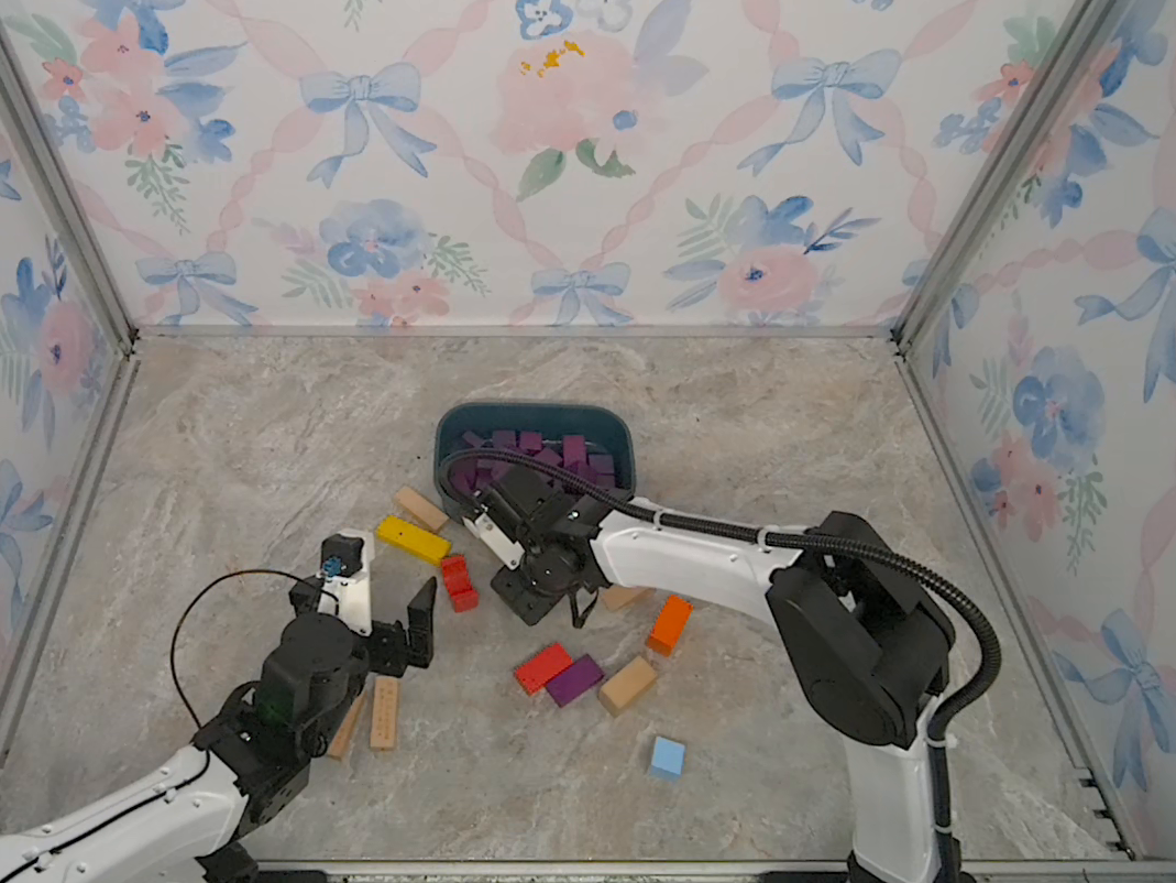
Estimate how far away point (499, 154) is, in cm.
104.5
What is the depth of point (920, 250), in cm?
114.9
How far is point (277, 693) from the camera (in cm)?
62.5
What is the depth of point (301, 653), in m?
0.63
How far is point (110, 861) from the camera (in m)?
0.50
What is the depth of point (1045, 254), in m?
0.98
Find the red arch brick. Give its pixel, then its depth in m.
(464, 596), 0.949 m
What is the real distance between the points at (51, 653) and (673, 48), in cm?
98.2
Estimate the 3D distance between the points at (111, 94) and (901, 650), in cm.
98.6
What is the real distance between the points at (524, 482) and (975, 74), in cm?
73.2
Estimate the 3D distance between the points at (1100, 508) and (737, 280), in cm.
52.3
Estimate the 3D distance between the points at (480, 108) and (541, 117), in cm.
7.6
